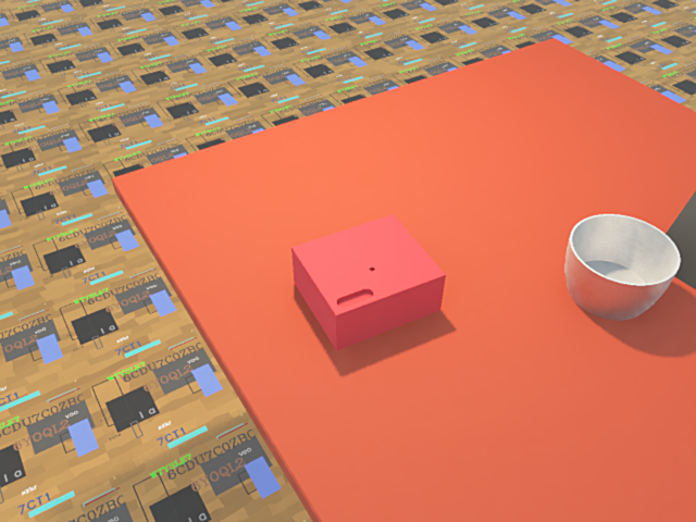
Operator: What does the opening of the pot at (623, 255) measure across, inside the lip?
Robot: About 12.3 cm.
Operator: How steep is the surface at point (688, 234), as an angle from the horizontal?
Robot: About 56 deg.
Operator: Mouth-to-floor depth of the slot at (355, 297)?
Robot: About 0.6 cm.
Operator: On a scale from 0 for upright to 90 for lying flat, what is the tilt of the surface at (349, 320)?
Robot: About 0 deg.
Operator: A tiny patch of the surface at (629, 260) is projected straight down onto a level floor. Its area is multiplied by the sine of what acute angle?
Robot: About 17 deg.
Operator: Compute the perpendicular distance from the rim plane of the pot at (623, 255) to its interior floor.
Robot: About 6.9 cm.
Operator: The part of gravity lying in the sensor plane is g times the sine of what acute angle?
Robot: About 47 deg.
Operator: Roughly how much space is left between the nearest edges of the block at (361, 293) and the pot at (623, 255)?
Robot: About 15.8 cm.
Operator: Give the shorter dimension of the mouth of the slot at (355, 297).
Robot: About 1.6 cm.
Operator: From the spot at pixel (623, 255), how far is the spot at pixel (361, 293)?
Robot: About 36.7 cm.
